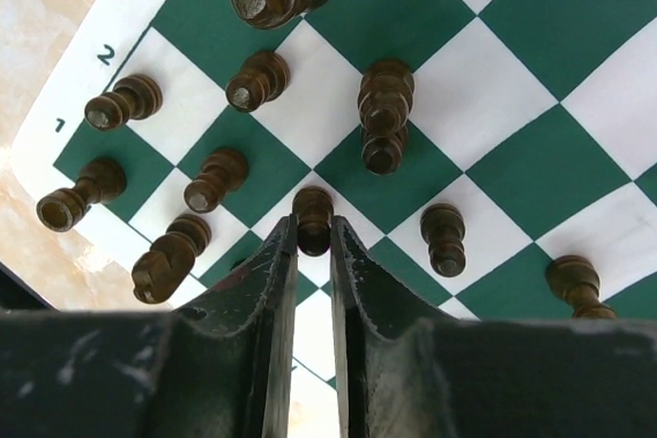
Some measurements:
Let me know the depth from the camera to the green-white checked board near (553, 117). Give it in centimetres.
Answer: About 14.1 centimeters from the camera.
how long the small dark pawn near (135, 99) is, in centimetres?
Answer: 2.7 centimeters, roughly.
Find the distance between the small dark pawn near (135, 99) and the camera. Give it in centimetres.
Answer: Its depth is about 15.1 centimeters.
